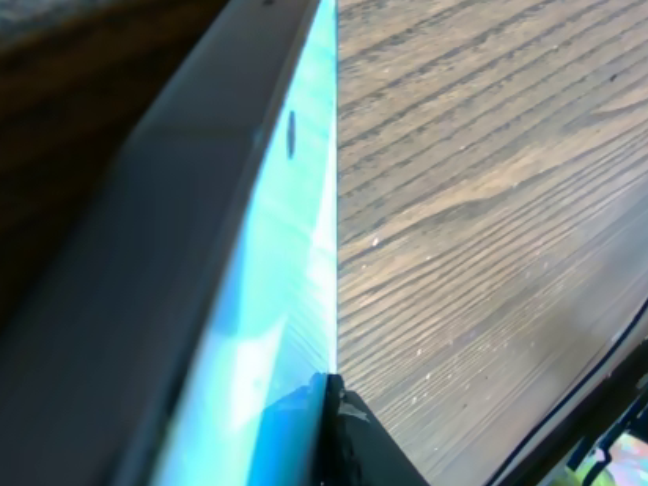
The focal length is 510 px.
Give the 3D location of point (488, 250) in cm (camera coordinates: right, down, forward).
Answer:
(4.9, 0.2, 15.8)

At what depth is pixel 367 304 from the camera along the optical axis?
0.126 meters

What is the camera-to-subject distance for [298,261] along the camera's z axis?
7.1 cm

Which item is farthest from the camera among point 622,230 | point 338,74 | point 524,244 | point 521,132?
point 622,230

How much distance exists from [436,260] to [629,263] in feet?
0.720

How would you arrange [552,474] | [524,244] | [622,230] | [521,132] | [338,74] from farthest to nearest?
[552,474], [622,230], [524,244], [521,132], [338,74]

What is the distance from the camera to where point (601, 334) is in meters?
0.366

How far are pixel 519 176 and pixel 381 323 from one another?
2.19 inches

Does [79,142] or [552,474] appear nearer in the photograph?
[79,142]

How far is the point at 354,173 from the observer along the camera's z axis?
96 mm

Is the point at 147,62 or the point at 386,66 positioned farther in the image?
the point at 386,66

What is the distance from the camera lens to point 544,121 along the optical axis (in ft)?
0.447

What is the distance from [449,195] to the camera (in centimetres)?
12.4

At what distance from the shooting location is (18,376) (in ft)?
0.172

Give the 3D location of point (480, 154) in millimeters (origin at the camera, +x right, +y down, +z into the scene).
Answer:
(37, -21, 123)

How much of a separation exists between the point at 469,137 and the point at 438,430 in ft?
0.504

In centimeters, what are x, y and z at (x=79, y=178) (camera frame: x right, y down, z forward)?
(-3.1, -0.8, 6.2)

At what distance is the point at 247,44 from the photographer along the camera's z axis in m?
0.060

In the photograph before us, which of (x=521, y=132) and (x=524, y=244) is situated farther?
(x=524, y=244)

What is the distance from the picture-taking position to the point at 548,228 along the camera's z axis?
7.15 inches

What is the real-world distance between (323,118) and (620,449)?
55.4 centimetres

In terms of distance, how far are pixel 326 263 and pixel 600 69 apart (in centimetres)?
10.6

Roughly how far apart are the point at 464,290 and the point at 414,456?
0.101 metres
